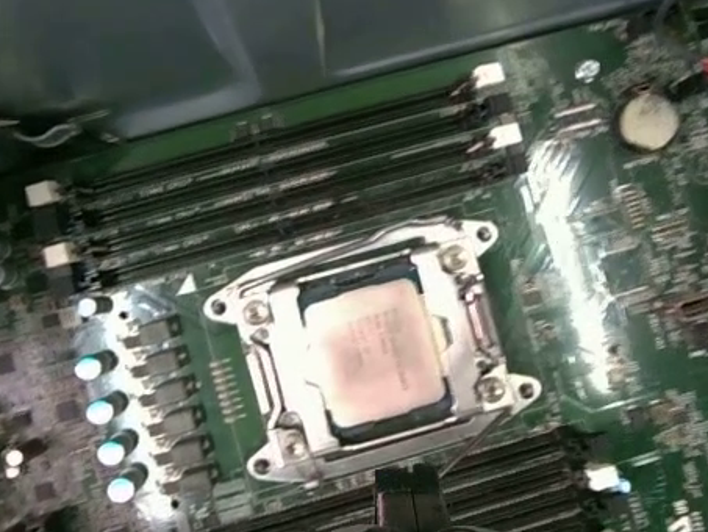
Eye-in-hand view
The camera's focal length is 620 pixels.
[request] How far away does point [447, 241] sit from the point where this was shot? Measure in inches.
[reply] 8.3 inches
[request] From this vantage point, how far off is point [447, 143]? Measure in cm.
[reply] 21.2 centimetres
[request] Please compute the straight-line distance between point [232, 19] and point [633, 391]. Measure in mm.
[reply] 178 millimetres
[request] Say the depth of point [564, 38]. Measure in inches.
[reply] 8.5 inches
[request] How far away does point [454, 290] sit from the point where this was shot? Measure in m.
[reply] 0.208 metres
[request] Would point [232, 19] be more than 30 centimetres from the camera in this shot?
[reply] nope
